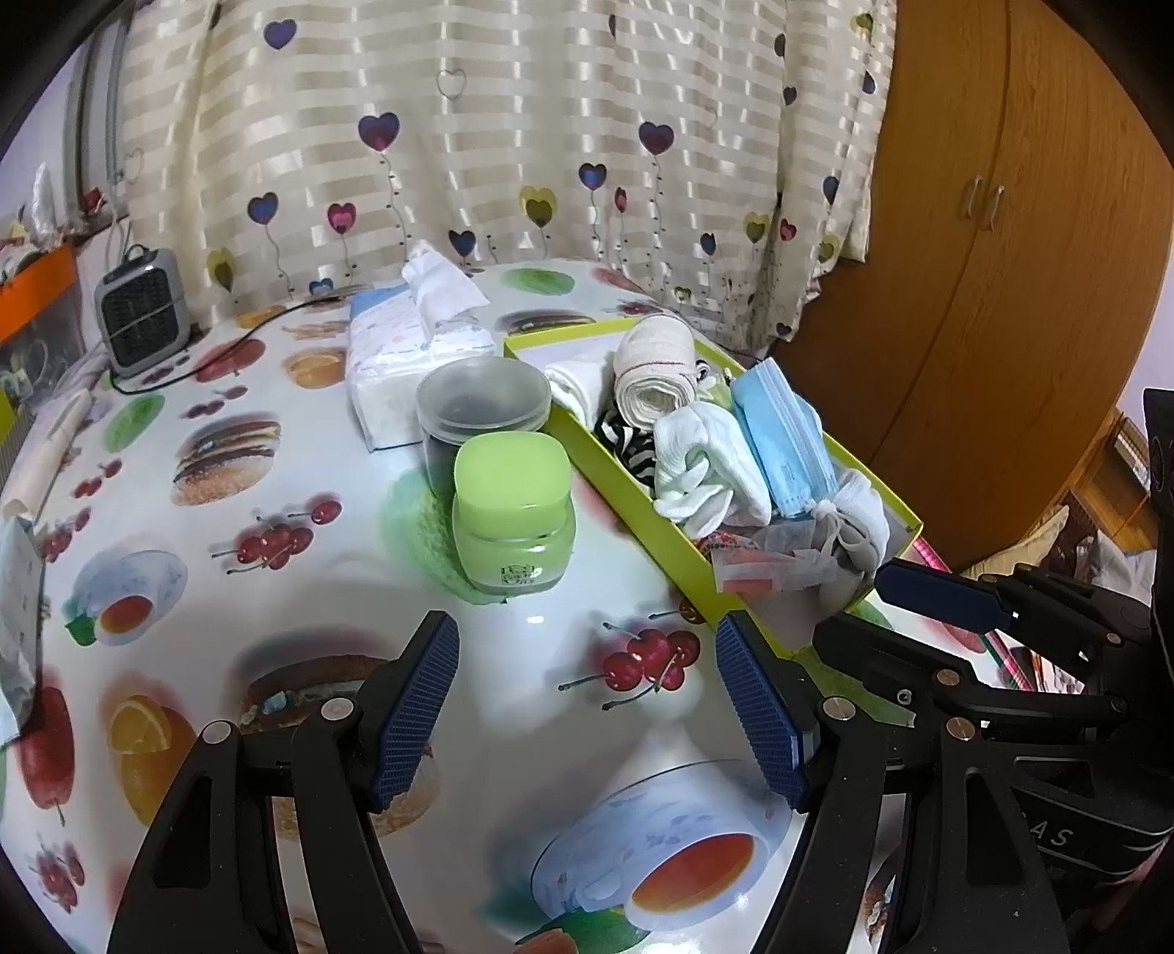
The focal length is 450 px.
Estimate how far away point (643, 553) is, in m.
0.236
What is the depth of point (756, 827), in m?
0.138
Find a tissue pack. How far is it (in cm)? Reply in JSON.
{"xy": [393, 349], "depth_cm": 23.0}
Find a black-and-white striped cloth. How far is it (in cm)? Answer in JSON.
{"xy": [633, 448], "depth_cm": 24.4}
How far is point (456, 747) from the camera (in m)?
0.155
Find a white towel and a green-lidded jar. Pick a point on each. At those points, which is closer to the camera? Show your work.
White towel: at (654, 356), depth ≈ 23.6 cm
Green-lidded jar: at (511, 505), depth ≈ 16.8 cm
Comparison: 16.8 < 23.6
Closer to the camera: green-lidded jar
